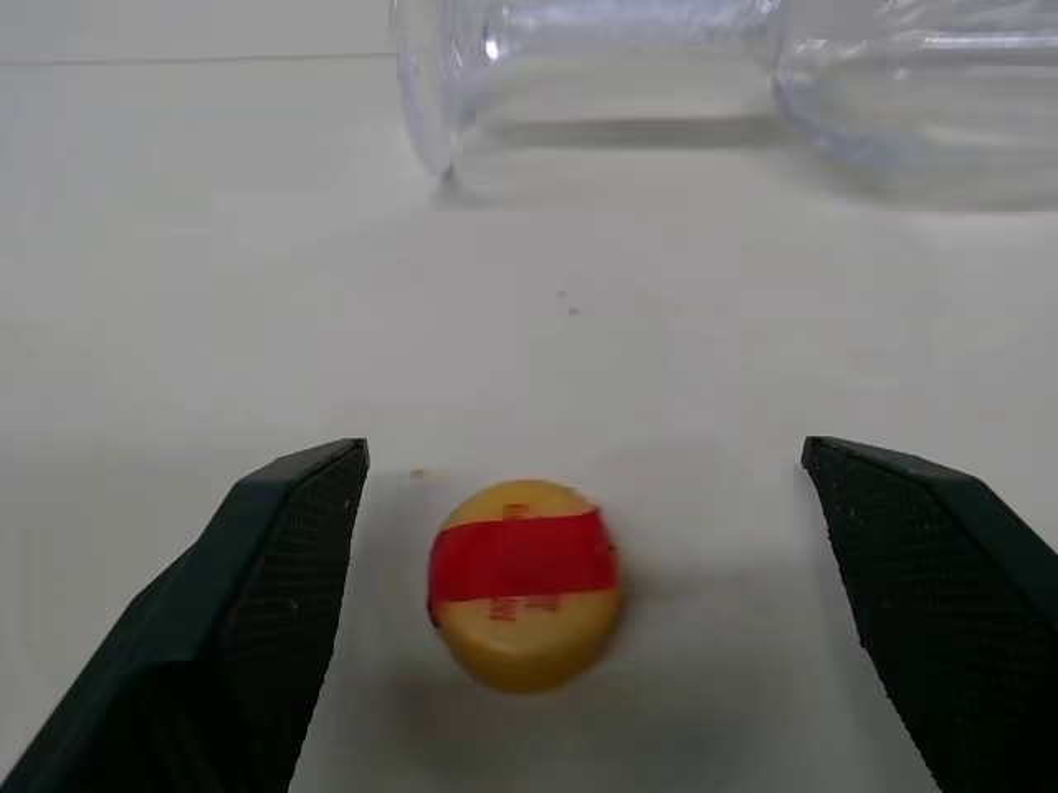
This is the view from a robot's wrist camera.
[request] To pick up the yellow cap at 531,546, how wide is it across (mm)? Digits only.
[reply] 26
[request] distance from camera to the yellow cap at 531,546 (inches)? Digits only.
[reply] 3.6
